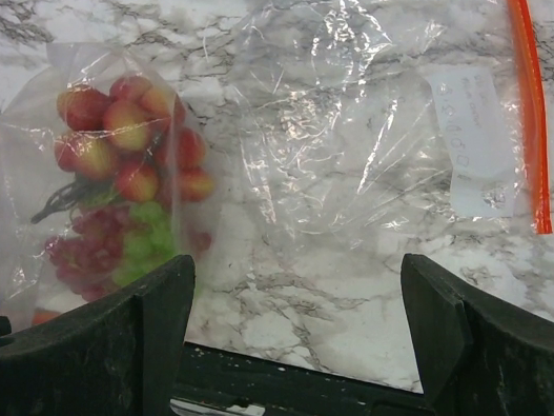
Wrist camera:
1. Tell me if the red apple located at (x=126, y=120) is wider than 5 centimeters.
No
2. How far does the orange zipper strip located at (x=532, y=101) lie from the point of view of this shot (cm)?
35.6 centimeters
